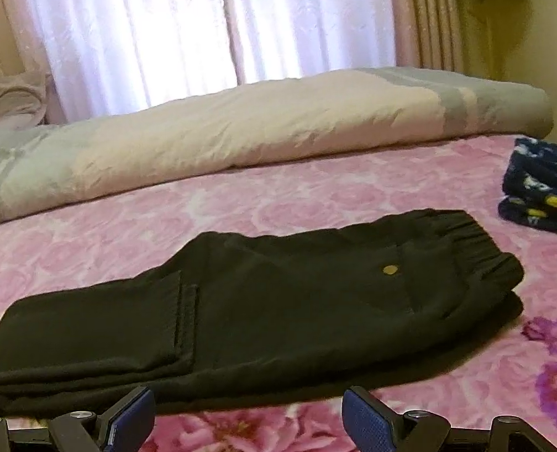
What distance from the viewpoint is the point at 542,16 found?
1.596 metres

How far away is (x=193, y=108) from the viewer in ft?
3.909

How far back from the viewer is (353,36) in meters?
1.959

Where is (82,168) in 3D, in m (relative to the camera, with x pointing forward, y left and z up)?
(0.880, 0.453, 0.148)

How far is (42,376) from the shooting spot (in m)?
0.331

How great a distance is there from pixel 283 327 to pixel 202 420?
0.361 ft

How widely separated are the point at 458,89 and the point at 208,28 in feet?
4.589

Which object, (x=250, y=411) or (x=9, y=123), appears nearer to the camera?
(x=250, y=411)

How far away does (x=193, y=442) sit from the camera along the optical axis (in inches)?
11.06

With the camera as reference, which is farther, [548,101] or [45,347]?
[548,101]

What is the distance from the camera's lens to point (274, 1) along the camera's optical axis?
1860 millimetres

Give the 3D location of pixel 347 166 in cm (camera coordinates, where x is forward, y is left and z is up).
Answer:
(84.6, -14.4, 12.5)

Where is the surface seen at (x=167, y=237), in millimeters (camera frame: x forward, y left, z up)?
(650, 179, -17)

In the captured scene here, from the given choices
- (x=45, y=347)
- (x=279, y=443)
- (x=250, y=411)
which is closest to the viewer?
(x=279, y=443)

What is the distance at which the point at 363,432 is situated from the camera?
10.5 cm

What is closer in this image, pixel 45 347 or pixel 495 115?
pixel 45 347

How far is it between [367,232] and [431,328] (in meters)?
0.180

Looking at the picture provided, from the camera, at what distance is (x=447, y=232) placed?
1.405ft

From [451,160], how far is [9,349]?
0.858 meters

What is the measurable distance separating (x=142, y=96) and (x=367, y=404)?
2.162 meters

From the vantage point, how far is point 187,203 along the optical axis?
0.771 metres

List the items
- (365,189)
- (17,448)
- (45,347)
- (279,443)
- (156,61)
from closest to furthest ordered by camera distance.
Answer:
(17,448)
(279,443)
(45,347)
(365,189)
(156,61)

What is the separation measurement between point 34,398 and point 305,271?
307 mm
